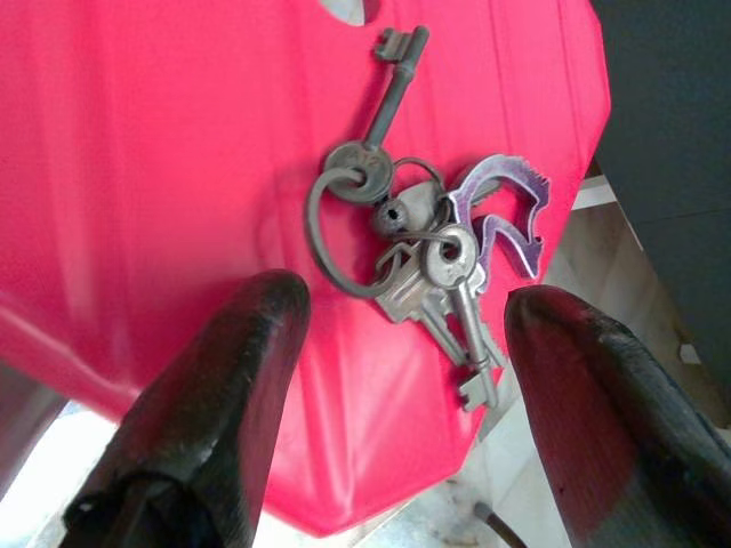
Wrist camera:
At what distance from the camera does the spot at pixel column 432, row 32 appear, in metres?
Somewhere near 0.154 m.
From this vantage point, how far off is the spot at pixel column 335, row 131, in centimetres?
Around 12.5 cm.
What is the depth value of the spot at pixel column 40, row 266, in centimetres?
Roughly 8.3 cm.
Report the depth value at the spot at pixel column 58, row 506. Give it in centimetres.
About 40.9 cm from the camera.
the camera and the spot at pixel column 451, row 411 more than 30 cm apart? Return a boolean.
false
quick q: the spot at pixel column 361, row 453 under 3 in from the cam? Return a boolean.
false
